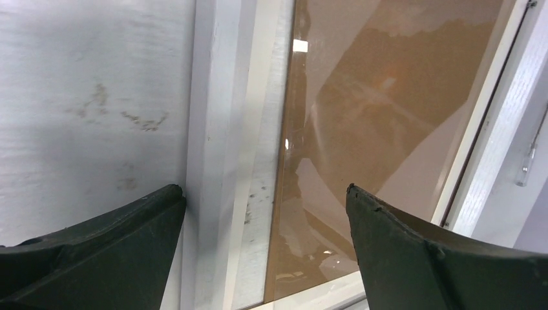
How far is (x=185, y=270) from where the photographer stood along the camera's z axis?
0.169 meters

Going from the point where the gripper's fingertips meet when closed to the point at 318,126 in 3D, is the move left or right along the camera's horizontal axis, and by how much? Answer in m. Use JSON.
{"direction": "right", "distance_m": 0.036}

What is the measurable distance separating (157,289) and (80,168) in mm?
63

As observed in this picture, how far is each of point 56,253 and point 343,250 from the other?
9.15 inches

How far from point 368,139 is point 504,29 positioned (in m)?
0.201

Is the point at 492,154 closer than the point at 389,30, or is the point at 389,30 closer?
the point at 389,30

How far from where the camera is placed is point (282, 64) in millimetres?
157

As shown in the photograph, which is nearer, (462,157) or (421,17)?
(421,17)

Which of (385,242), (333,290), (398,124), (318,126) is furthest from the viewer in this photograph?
(333,290)

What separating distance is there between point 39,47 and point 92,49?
17 mm

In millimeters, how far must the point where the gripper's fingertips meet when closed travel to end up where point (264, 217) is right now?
48

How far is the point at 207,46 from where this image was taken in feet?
0.413

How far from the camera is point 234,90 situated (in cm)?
14.0

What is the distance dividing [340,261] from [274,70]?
189 millimetres

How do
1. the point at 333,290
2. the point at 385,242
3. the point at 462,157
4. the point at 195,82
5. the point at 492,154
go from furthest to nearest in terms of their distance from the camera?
the point at 492,154 → the point at 462,157 → the point at 333,290 → the point at 195,82 → the point at 385,242

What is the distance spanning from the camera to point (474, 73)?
0.897 feet

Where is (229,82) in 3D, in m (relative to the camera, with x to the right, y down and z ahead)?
(-0.021, -0.037, 0.136)

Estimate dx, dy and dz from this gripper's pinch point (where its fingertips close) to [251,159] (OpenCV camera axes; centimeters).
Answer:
(-0.7, -1.6, 1.8)

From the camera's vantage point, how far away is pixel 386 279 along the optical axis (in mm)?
93

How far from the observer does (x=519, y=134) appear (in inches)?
15.30

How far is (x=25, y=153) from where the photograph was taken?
111mm

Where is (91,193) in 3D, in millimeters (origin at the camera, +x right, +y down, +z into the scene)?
(-84, 16, 129)

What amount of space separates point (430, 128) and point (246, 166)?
0.195 m

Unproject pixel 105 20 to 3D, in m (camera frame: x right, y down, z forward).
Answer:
(-0.067, -0.055, 0.110)

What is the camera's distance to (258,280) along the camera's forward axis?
0.692ft

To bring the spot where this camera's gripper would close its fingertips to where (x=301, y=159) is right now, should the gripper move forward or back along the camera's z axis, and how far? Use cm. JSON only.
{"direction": "forward", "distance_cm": 4.1}
